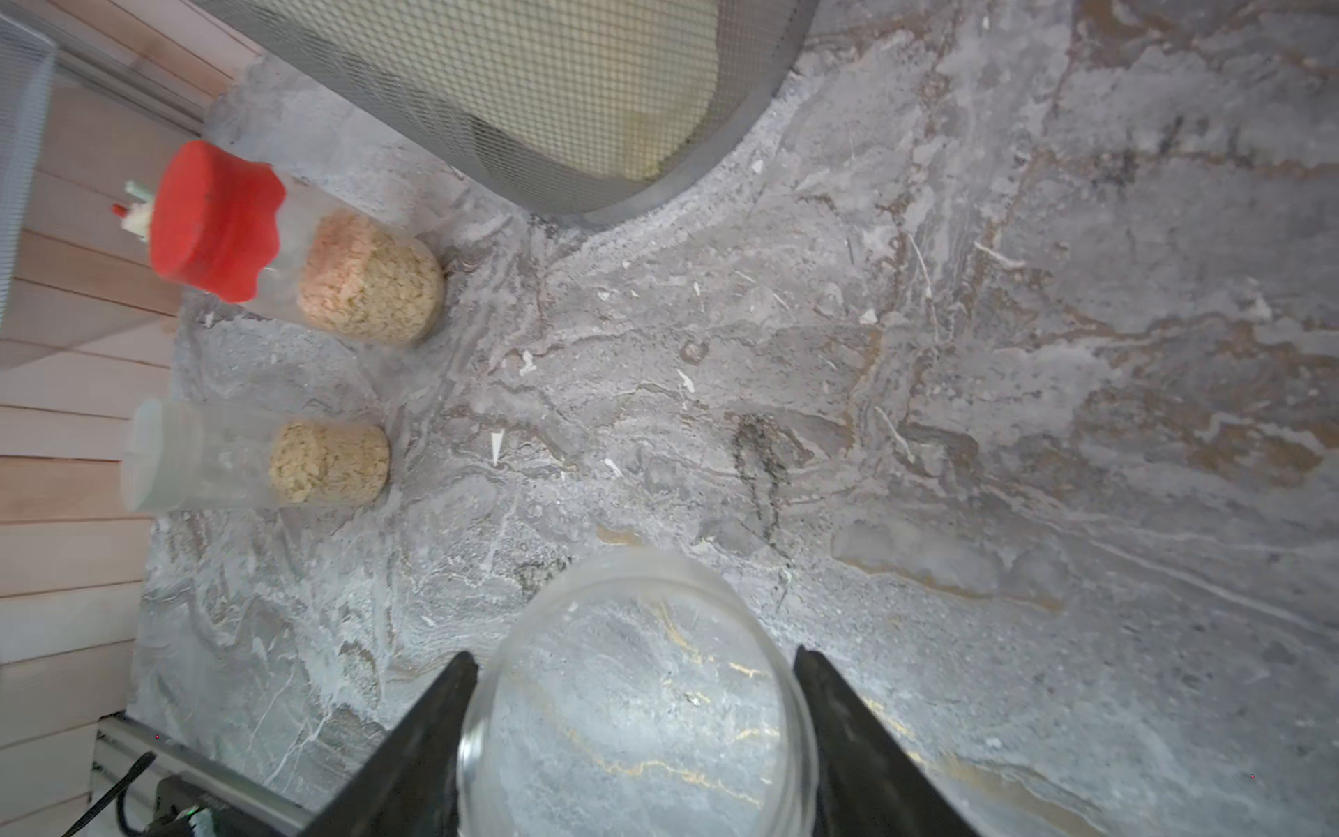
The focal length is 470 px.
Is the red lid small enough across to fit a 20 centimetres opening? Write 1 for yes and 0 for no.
1
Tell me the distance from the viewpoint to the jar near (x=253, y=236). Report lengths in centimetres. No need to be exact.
23 centimetres.
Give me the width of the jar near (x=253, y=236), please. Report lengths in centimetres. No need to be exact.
7 centimetres.
